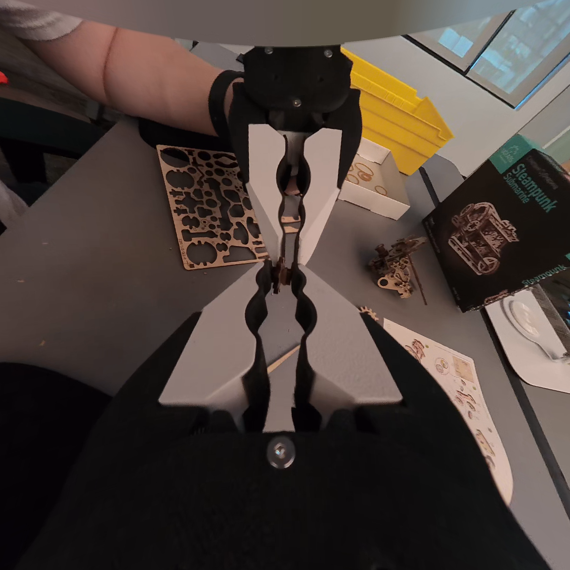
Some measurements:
point (355, 462) depth from viewpoint (inches) = 1.9
point-to-point distance point (242, 329)–point (301, 367) (inches) = 1.0
deeper object, point (426, 224) vs point (242, 329) = point (426, 224)
camera range gap point (237, 202) over point (283, 153) (inches) = 5.3
point (301, 367) z distance from camera (inches) = 3.0
depth of point (509, 122) (inches) = 98.9
direct distance point (355, 462)–point (283, 153) (inches) = 6.6
